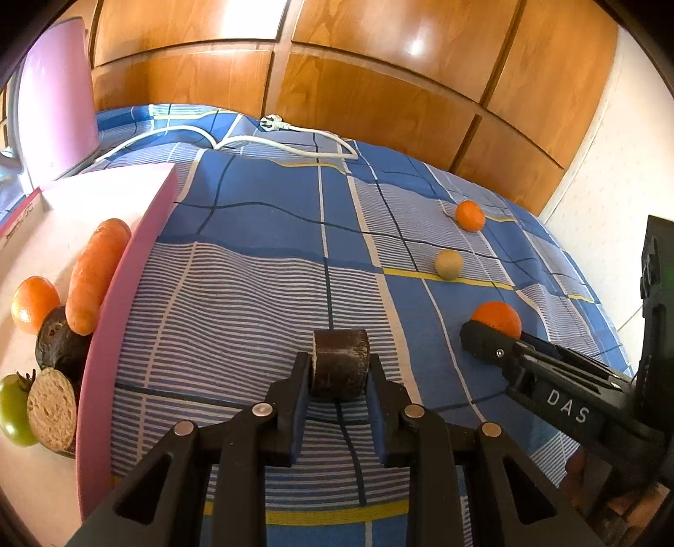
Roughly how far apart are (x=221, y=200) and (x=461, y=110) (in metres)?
0.468

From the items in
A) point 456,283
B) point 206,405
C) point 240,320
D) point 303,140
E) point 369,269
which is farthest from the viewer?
point 303,140

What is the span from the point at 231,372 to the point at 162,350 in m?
0.038

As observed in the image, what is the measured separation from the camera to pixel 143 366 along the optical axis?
96 mm

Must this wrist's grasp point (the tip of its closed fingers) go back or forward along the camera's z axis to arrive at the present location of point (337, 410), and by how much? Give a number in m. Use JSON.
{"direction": "back", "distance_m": 0.018}

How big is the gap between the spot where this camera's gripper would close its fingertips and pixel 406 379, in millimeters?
42

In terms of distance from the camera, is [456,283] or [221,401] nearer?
[221,401]

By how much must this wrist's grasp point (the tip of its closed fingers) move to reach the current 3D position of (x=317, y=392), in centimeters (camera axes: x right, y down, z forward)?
(-0.7, 1.0, -1.9)

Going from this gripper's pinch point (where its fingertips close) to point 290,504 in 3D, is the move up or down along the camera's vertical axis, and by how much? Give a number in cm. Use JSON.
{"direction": "down", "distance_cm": 5.0}

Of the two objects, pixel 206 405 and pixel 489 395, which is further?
pixel 489 395

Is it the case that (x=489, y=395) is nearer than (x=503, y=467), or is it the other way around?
(x=503, y=467)

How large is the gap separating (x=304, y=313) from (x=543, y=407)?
130 millimetres

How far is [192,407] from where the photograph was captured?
0.093m

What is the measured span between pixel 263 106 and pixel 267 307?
1.273 feet

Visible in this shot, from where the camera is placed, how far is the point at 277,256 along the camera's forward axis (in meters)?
0.173

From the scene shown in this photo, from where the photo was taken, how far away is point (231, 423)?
0.070m

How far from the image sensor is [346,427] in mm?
107

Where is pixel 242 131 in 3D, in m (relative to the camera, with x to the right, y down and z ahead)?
(-0.131, -0.232, 0.301)

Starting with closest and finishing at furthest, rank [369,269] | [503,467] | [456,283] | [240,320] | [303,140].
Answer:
[503,467]
[240,320]
[369,269]
[456,283]
[303,140]

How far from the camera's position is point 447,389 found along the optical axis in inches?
5.27

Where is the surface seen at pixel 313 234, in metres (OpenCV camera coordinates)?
(-0.016, -0.046, 0.199)

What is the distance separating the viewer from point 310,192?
23.8 cm

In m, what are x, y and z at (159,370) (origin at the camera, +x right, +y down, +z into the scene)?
(-0.083, 0.037, 0.098)

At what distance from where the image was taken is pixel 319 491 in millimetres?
84

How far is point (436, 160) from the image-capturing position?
451 millimetres

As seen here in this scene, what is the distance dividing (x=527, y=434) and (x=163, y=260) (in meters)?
0.268

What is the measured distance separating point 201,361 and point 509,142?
2.152ft
